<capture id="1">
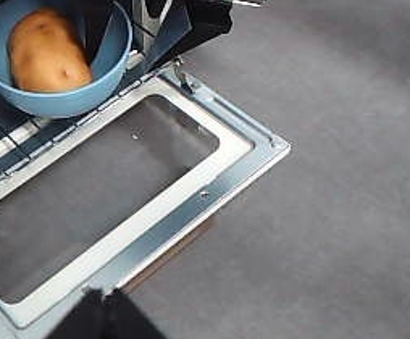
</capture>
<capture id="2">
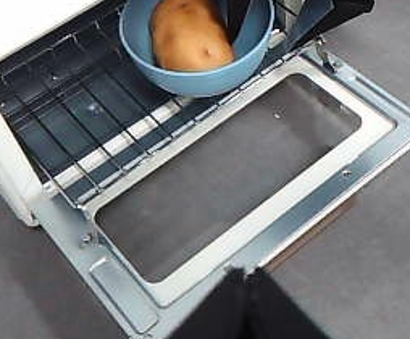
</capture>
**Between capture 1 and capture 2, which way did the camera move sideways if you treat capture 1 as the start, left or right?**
left

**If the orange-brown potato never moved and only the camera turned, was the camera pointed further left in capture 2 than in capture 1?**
yes

